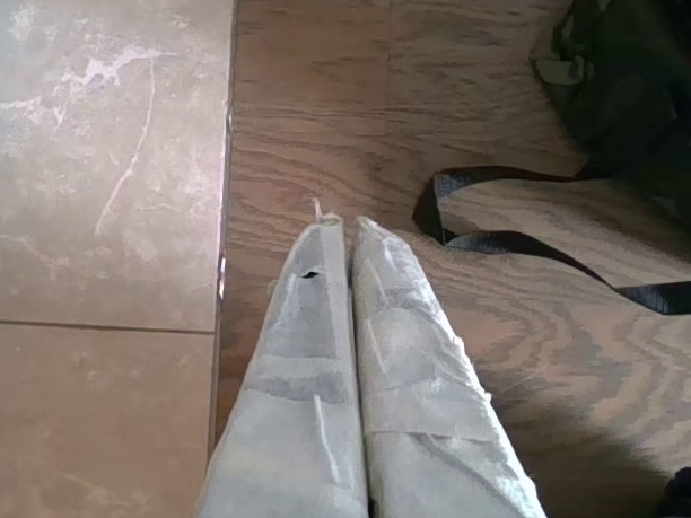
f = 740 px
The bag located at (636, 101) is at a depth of 54.3 cm.
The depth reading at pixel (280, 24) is 60.9 cm.
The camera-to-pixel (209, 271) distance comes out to 58.6 cm.
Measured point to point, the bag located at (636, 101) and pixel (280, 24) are 28.3 cm apart.
